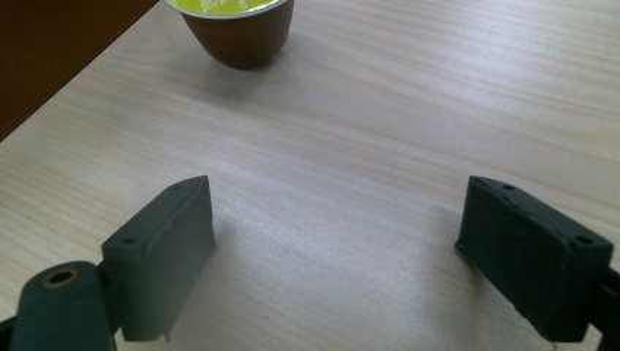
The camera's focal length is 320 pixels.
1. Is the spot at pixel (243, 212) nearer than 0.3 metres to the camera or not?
Yes.
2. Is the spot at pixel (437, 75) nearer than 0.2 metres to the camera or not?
Yes.
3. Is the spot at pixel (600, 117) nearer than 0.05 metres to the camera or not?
No.
